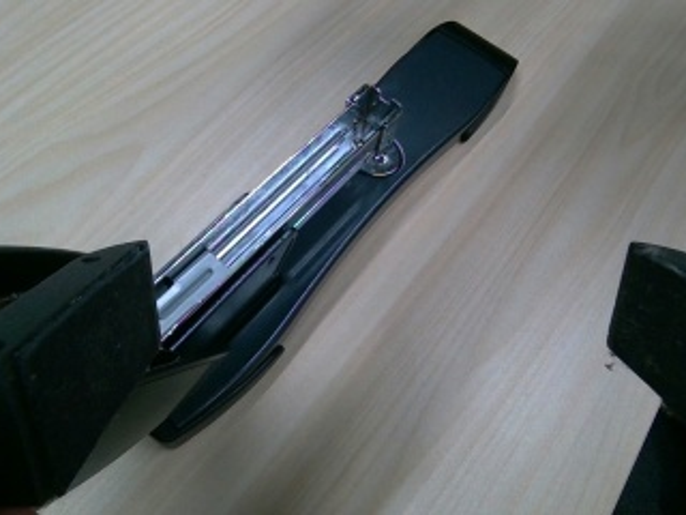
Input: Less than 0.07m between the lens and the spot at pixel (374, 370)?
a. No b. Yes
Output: a
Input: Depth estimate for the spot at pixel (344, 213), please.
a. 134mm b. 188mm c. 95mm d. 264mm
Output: b
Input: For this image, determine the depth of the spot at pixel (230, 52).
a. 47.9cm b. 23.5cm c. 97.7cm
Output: b
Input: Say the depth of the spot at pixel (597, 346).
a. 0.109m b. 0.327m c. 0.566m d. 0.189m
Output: d
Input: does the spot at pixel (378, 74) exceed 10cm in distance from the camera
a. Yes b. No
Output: a
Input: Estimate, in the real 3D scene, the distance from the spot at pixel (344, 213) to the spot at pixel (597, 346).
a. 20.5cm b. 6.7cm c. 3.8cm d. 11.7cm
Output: d
